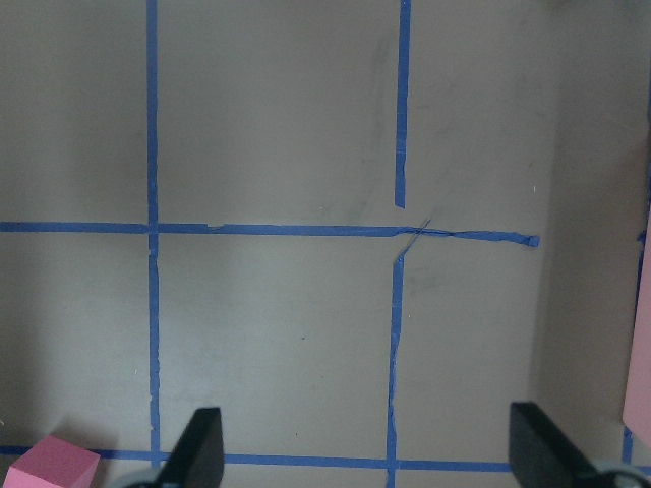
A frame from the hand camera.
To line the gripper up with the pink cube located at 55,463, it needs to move twenty-eight centimetres to the left.
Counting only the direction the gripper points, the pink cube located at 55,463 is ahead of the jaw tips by twenty-seven centimetres.
